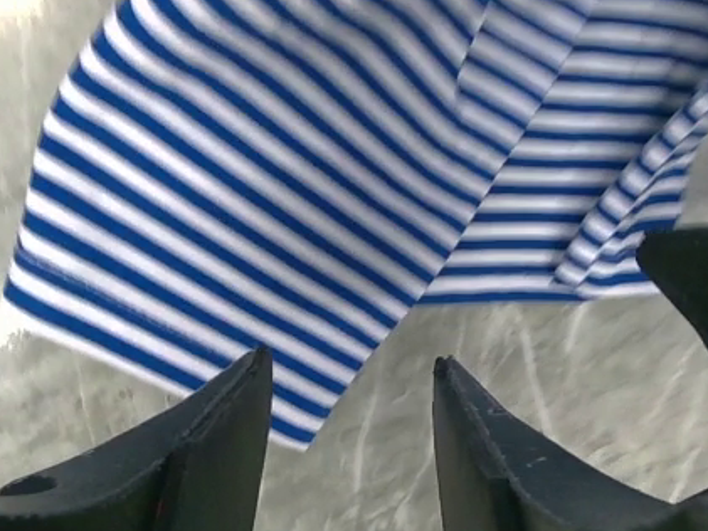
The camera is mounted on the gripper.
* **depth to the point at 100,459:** 8.6 cm.
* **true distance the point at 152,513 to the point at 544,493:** 4.4 cm.
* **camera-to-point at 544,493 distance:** 7.3 cm.
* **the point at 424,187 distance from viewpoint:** 20.8 cm.
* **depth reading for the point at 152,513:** 7.2 cm.
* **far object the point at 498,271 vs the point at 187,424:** The point at 498,271.
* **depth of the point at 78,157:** 17.8 cm.
